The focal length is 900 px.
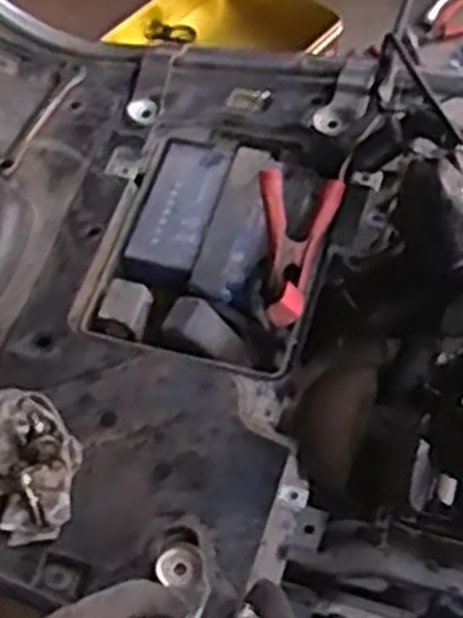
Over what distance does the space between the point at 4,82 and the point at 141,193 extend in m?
0.154

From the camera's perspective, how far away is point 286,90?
28.73 inches

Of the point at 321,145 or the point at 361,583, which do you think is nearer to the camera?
the point at 361,583

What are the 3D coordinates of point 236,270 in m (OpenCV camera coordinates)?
(0.004, -0.027, 0.659)

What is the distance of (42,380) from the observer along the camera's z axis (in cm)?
60.9

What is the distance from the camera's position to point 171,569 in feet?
1.718

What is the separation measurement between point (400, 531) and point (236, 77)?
0.403 meters

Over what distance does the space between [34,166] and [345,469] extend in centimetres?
33.1

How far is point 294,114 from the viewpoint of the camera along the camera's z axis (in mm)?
720

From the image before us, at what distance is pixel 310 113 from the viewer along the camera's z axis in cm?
71.6

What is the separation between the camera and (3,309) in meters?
0.645

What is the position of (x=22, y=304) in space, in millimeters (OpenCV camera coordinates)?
(-150, -2, 651)

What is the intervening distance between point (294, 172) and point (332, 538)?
0.292m

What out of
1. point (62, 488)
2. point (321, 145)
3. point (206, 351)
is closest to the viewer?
point (62, 488)

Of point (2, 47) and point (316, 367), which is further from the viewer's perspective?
point (2, 47)

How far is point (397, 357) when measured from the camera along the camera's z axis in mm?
733

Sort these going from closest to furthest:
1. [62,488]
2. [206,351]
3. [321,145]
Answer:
[62,488] → [206,351] → [321,145]

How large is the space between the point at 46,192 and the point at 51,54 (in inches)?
5.65

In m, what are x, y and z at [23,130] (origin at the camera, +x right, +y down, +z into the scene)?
(-0.163, -0.138, 0.728)

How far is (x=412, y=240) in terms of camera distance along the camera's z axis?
2.219ft

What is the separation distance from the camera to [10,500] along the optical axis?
0.555m

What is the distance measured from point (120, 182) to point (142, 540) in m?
0.286
